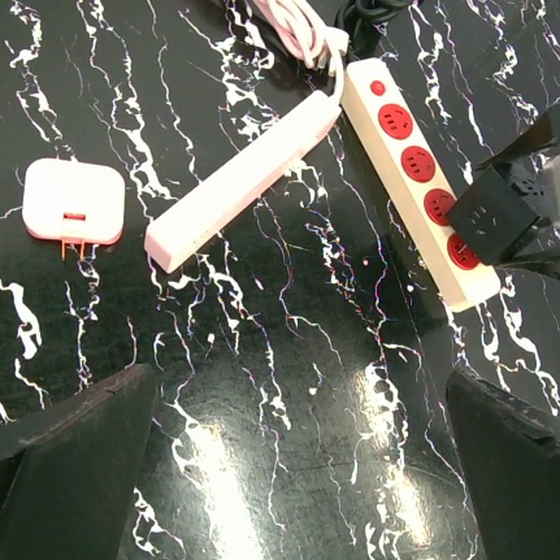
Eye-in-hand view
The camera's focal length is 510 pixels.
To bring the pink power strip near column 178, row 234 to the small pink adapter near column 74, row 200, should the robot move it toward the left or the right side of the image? left
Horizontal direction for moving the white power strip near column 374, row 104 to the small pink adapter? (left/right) left
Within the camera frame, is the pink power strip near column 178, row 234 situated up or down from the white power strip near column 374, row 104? down
